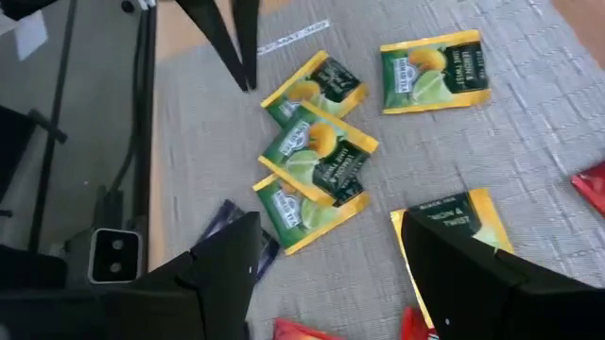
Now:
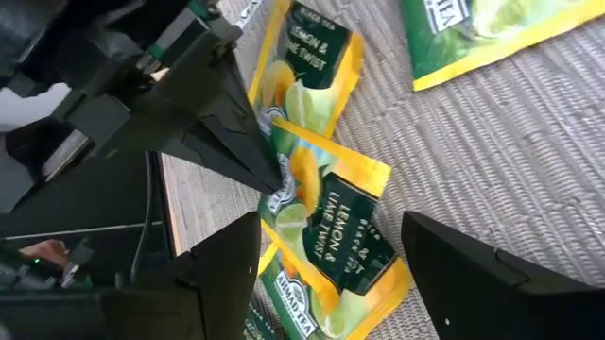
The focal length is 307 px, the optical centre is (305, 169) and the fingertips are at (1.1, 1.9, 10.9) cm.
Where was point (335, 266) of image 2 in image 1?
[335, 185]
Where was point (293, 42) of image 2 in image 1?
[325, 75]
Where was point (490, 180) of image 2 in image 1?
[415, 155]
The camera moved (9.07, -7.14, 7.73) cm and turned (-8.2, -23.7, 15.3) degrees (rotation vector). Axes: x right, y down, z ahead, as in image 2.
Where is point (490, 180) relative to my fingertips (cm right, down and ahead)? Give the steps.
Same point in image 1: (415, 155)
Lens distortion: small
Corrected for the turn = (415, 155) rotated by (8.2, 23.7, -15.3) degrees = (582, 40)
Shift in y = 40 - 180 = -140 px
Pixels from centre = 40 - 169 = -129 px
Depth = (focal length × move down - pixels from centre × move ahead) / shift = (307 × (-7.14) - (-129) × 7.73) / (-140) = (-2191.98 - (-997.17)) / (-140) = -1194.81 / (-140) = 8.5 cm
Right of the camera = (x - centre x) × depth / focal length = (490 - 305) × 8.5 / 307 = 5.1 cm
Down from the camera = (y - centre y) × depth / focal length = (180 - 169) × 8.5 / 307 = 0.3 cm
From the fingertips = (right, down, depth) - fingertips = (5.1, 0.3, 8.5) - (1.1, 1.9, 10.9) = (4.0, -1.6, -2.4) cm
Between the fingers? no
